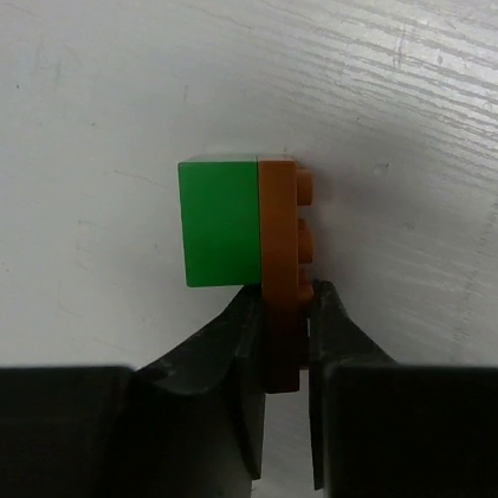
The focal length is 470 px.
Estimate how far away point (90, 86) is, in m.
0.150
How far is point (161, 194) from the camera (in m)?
0.154
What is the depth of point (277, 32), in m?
0.136
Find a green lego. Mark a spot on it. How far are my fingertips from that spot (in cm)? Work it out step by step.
Where the fingertips would meet: pixel (292, 291), depth ~ 14.9 cm
Green lego: pixel (217, 187), depth ~ 11.5 cm
Ahead = object depth - fingertip depth = 11.5 - 14.9 = -3.4 cm
Right of the fingertips ~ -1.7 cm
Down from the fingertips ~ -2.9 cm
Straight-line distance = sqrt(ahead**2 + right**2 + down**2) = sqrt((-3.4)**2 + (-1.7)**2 + (-2.9)**2) = 4.8 cm
